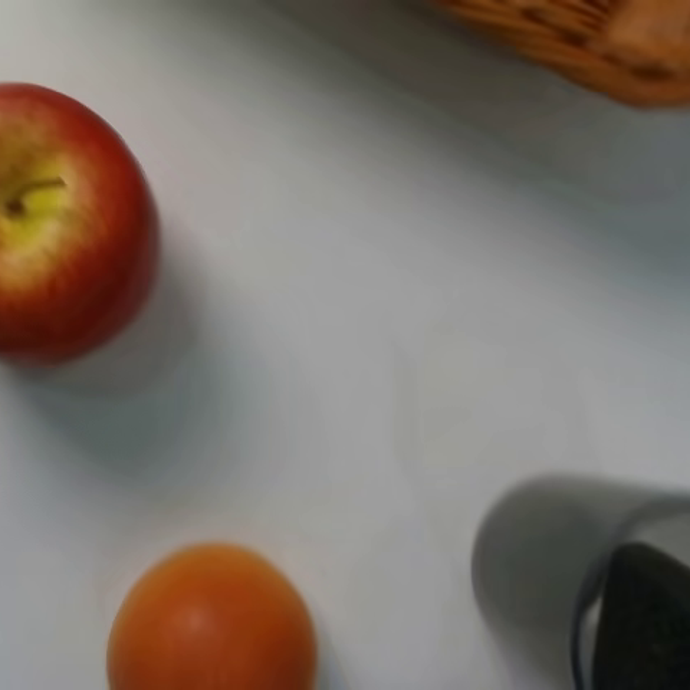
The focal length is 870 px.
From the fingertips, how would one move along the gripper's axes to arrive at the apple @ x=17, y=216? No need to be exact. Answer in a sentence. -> Go 59 mm left, 15 mm up and 136 mm forward.
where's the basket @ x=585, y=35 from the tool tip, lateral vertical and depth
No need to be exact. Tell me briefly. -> Approximately 111 mm right, 57 mm up and 191 mm forward.
